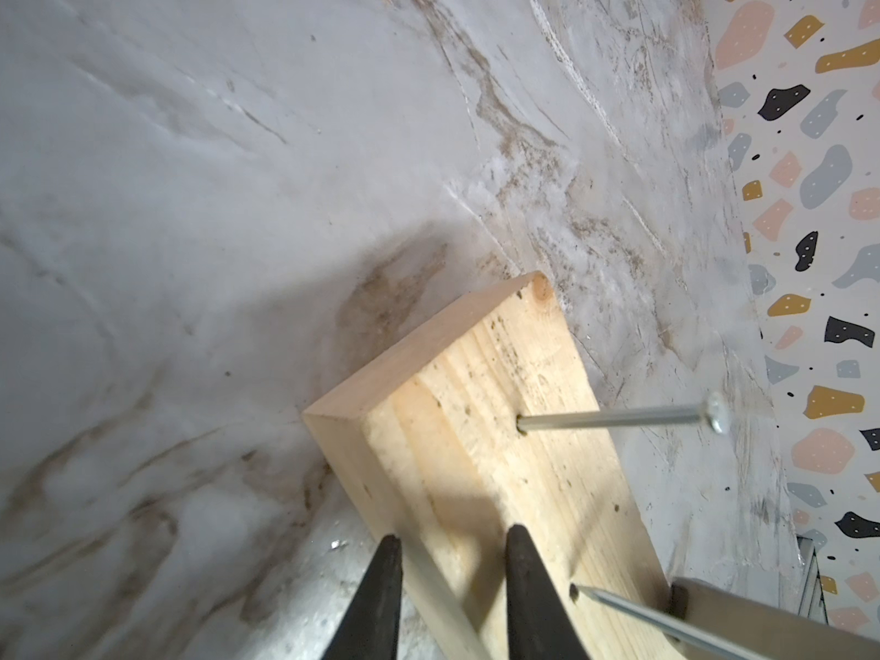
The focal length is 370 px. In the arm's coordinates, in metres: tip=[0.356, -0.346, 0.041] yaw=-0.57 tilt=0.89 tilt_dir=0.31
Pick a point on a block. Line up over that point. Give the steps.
Block: at (440, 471)
Spot straight below the gripper: (439, 553)
Gap right in the image: about -0.009 m
Gap up in the image: about 0.022 m
Image right, in the arm's axes = (cos(yaw), sin(yaw)) = (cos(-0.57), sin(-0.57)) = (0.842, -0.540)
Image up, in the arm's axes = (-sin(yaw), cos(yaw)) = (0.540, 0.842)
Move = gap right * image right + gap up * image up = -0.009 * (0.842, -0.540) + 0.022 * (0.540, 0.842) = (0.004, 0.023) m
Goal = tip + move = (0.356, -0.346) + (0.004, 0.023) = (0.360, -0.323) m
Distance to move = sqrt(0.004^2 + 0.023^2) = 0.023 m
Already lined up (within 0.02 m)? 0.023 >= 0.02, so no
